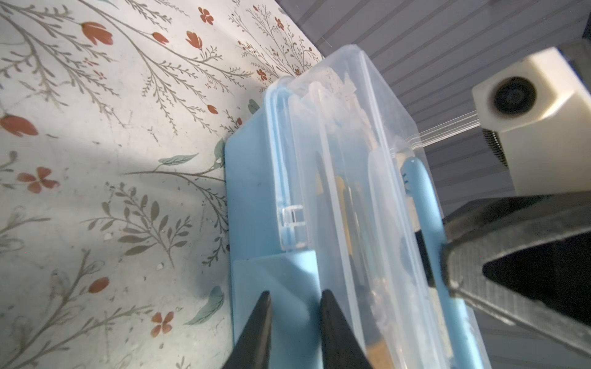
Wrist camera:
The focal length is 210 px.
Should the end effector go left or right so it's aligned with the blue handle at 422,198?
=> Right.
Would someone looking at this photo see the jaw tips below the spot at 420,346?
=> No.
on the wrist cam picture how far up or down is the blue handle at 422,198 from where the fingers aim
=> Up: 3.9 cm.
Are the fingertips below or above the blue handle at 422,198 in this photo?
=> Below.
